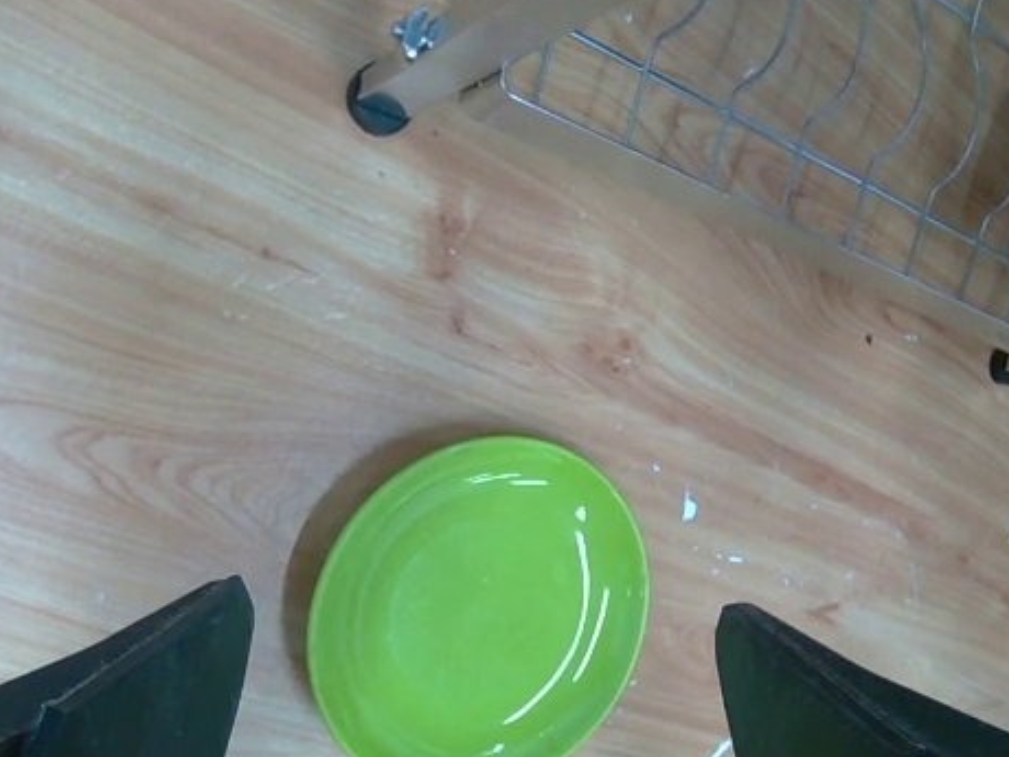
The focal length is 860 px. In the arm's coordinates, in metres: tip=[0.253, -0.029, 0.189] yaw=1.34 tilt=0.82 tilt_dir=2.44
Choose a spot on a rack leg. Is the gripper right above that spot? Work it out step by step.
Rack leg: at (520, 9)
Spot straight below the gripper: (263, 475)
Offset right in the picture ≈ 0.040 m
Offset up in the picture ≈ 0.127 m
Picture right, in the arm's axes = (cos(yaw), sin(yaw)) = (cos(1.34), sin(1.34)) = (0.229, 0.973)
Picture up, in the arm's axes = (-sin(yaw), cos(yaw)) = (-0.973, 0.229)
Move = offset right × picture right + offset up × picture up = 0.040 × (0.229, 0.973) + 0.127 × (-0.973, 0.229) = (-0.114, 0.068) m
Goal = tip + move = (0.253, -0.029) + (-0.114, 0.068) = (0.139, 0.039) m
Distance to move = √((-0.114)² + 0.068²) = 0.133 m
Lined up (within 0.02 m)? 0.133 ≥ 0.02, so no
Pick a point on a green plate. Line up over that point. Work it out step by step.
Green plate: at (481, 597)
Spot straight below the gripper: (263, 475)
Offset right in the picture ≈ 0.087 m
Offset up in the picture ≈ -0.054 m
Picture right, in the arm's axes = (cos(yaw), sin(yaw)) = (cos(1.34), sin(1.34)) = (0.229, 0.973)
Picture up, in the arm's axes = (-sin(yaw), cos(yaw)) = (-0.973, 0.229)
Move = offset right × picture right + offset up × picture up = 0.087 × (0.229, 0.973) + (-0.054) × (-0.973, 0.229) = (0.072, 0.072) m
Goal = tip + move = (0.253, -0.029) + (0.072, 0.072) = (0.325, 0.043) m
Distance to move = √(0.072² + 0.072²) = 0.102 m
Lined up before moving (within 0.02 m)? 0.102 ≥ 0.02, so no
